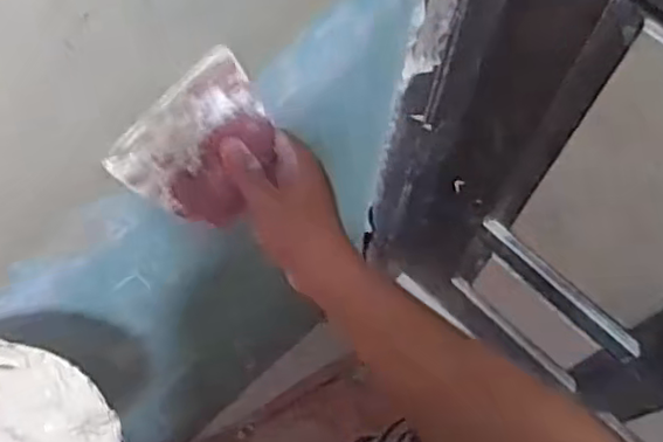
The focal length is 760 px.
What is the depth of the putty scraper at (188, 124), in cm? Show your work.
Endpoints: (232, 51), (109, 173)
Real size: about 13.1 cm
Apparent size = sqrt((232 - 109)^2 + (173 - 51)^2) = 173 px
Depth = focal length * real size / apparent size = 760 * 13.1 / 173 = 57.5 cm
